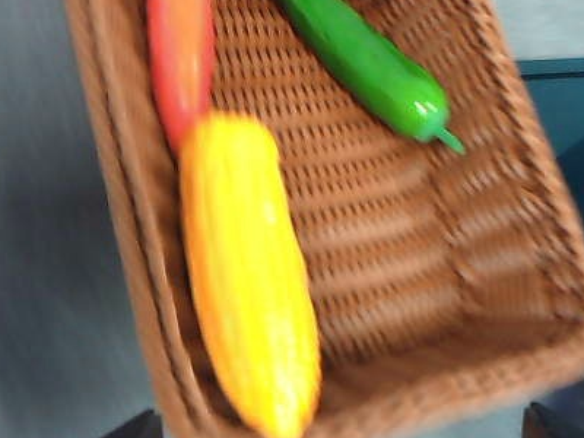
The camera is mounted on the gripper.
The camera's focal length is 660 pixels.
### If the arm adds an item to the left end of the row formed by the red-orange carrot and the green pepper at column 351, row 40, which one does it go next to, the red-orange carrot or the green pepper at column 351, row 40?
the red-orange carrot

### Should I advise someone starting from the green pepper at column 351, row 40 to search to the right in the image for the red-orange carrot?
no

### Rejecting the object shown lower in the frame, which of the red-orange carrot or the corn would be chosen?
the red-orange carrot

